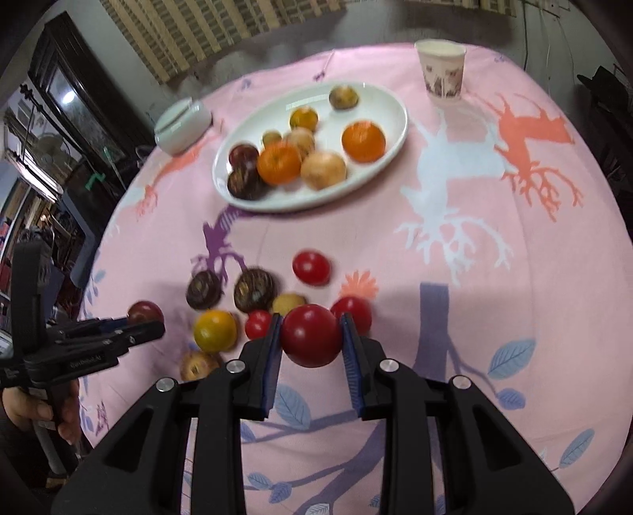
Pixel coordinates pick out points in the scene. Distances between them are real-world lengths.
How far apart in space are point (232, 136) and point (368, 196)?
0.783ft

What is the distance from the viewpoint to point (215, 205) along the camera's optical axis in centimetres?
30.4

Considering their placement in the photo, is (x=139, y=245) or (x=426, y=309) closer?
(x=426, y=309)

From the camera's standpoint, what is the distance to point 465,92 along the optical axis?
251 mm

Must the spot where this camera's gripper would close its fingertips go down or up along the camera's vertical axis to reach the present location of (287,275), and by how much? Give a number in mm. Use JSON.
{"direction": "up", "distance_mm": 21}

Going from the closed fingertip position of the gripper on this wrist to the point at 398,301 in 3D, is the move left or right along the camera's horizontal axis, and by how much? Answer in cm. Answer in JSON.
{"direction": "right", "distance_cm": 6.6}

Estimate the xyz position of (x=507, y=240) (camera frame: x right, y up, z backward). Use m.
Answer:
(0.169, 0.016, -0.162)

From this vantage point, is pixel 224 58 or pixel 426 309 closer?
pixel 426 309

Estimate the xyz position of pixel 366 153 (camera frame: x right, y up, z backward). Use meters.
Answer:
(0.053, 0.106, -0.224)

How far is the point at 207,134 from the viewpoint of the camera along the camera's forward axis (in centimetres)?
42.3

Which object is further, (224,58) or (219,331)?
(224,58)

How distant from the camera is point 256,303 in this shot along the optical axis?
20.1 cm

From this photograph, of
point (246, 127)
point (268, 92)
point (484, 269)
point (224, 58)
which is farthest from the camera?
point (224, 58)

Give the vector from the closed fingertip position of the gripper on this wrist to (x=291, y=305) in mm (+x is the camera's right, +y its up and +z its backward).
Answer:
(-19, 0, -60)

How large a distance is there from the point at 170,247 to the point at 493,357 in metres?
0.391

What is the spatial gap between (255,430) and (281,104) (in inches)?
17.00

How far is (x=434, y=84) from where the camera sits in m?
0.240

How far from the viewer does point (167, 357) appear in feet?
0.753

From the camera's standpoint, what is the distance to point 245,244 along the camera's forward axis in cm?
25.4

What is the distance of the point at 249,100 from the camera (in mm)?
425

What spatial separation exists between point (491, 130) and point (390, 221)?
193mm

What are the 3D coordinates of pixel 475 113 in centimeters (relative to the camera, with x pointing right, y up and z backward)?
(21.6, 19.4, -22.6)

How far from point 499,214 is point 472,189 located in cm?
3.6

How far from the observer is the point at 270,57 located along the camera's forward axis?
2.534 ft

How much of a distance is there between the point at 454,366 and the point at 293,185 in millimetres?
235

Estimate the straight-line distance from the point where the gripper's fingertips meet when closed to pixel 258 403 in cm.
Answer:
6.6

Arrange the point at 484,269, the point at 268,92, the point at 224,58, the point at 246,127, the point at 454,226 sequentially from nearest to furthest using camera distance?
1. the point at 484,269
2. the point at 454,226
3. the point at 246,127
4. the point at 268,92
5. the point at 224,58
